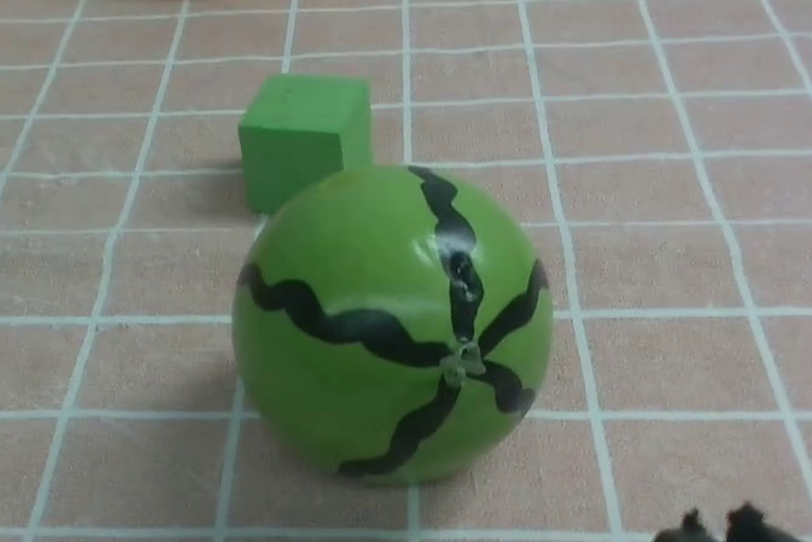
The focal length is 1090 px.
How wide is the toy watermelon at (x=392, y=297), so I know how far to open the claw in millimetres? A rough figure will do. Roughly 71mm.
I'd like to know which is nearer the camera: the green cube at (x=307, y=143) or the toy watermelon at (x=392, y=297). The toy watermelon.
